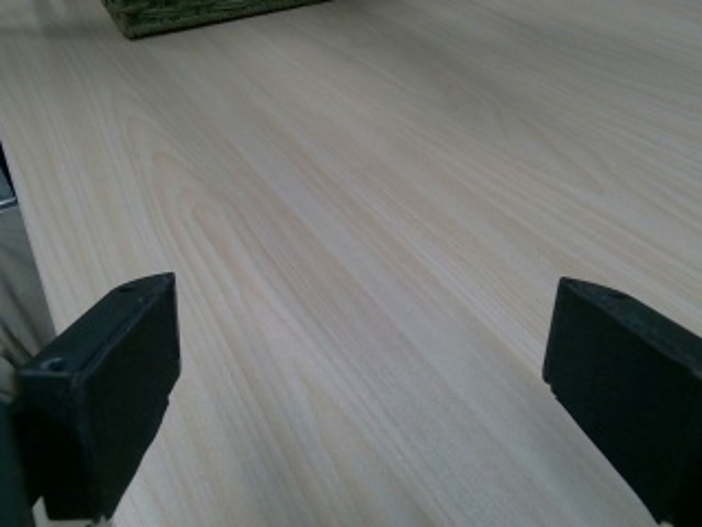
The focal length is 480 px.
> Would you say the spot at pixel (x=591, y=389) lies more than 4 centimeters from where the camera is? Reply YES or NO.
YES.
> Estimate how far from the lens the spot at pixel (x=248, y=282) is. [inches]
Its depth is about 7.2 inches.
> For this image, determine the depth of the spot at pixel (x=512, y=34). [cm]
I'd say 36.3 centimeters.
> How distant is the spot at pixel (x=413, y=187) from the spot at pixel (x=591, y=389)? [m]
roughly 0.153 meters
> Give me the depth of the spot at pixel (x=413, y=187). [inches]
The depth is 9.1 inches.
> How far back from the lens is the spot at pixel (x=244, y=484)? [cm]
The camera is 13.3 centimeters from the spot at pixel (x=244, y=484).
